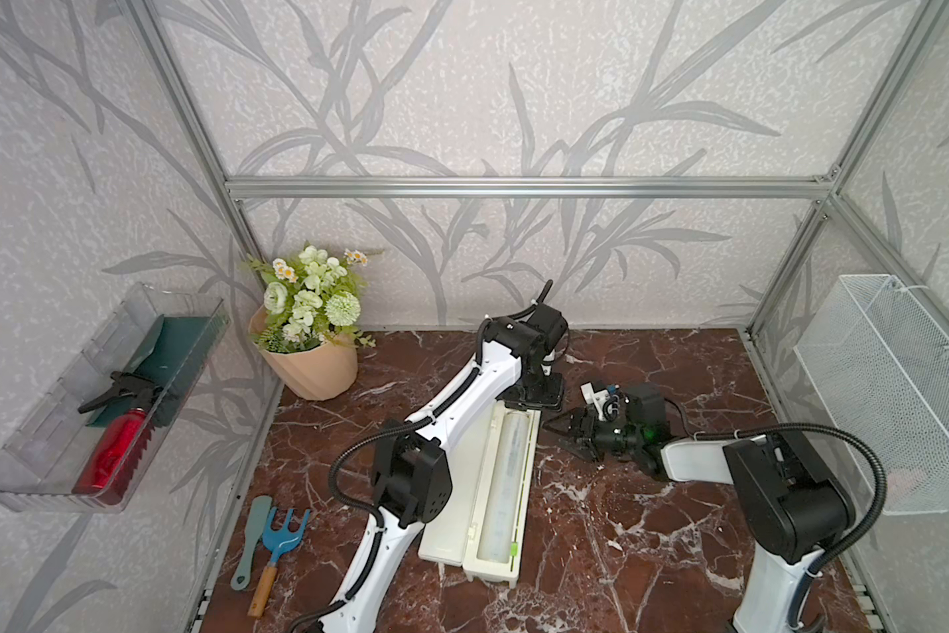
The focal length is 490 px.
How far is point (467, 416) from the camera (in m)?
0.631
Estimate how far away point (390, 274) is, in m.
1.152
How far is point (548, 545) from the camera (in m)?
0.887
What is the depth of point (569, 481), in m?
0.968
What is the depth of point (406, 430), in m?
0.607
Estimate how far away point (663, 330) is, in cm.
124.1
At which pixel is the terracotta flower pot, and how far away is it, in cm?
(334, 365), 96.5 cm
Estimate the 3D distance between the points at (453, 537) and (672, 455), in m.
0.375
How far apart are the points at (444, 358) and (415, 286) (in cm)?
18.6
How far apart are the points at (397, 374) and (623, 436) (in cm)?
55.7
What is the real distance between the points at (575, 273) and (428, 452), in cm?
71.3
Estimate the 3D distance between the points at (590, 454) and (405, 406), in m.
0.434
